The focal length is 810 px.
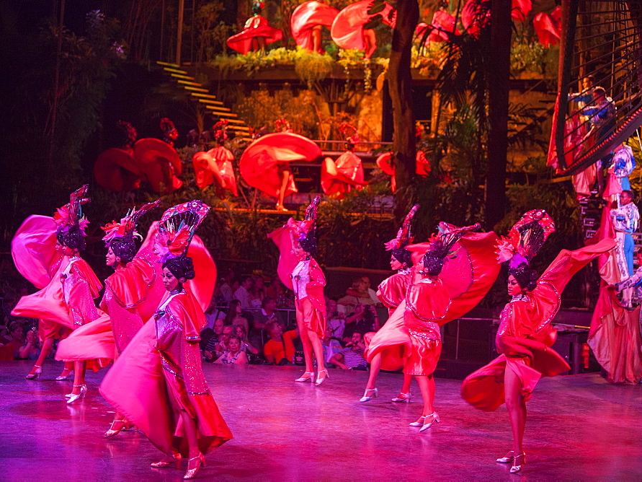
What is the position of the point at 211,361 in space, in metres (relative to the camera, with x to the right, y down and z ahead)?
(-1.40, 1.55, 10.40)

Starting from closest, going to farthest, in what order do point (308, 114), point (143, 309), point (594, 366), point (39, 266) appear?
point (143, 309) → point (39, 266) → point (594, 366) → point (308, 114)

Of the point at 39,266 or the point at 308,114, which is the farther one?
the point at 308,114

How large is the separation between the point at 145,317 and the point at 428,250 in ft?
8.38

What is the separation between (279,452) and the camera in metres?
5.98

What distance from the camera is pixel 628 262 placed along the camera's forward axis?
10067 millimetres

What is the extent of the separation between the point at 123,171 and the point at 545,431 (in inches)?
609

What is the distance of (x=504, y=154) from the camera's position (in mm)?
13196

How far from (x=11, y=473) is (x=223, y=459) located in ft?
4.62

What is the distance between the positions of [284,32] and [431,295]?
20.1m

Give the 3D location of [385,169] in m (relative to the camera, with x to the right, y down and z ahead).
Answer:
(1.55, -1.71, 19.37)

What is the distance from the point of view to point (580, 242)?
43.4ft

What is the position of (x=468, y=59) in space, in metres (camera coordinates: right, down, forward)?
(2.33, -2.86, 12.81)

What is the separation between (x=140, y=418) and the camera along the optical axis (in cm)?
535

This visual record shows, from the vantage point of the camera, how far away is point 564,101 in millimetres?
5469

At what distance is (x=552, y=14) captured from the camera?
21392mm

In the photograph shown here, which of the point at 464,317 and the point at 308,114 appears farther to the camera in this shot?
the point at 308,114

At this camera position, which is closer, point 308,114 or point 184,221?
point 184,221

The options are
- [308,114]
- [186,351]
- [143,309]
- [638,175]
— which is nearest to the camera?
[186,351]

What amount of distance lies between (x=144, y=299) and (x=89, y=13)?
1400 cm

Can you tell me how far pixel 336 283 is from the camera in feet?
45.5

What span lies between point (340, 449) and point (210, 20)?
2205cm

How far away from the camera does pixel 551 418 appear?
767cm
